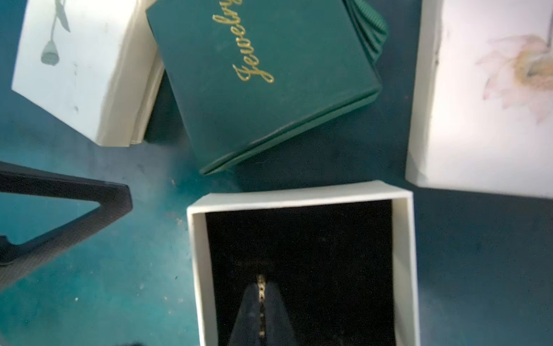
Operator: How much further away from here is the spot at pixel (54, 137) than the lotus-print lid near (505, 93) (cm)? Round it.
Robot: 9
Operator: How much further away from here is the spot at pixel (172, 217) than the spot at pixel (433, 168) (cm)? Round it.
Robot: 6
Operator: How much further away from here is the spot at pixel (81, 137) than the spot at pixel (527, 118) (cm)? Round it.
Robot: 8
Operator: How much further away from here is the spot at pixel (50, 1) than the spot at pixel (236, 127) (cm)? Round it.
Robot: 2
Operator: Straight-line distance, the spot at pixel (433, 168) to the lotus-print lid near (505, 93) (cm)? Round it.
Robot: 3
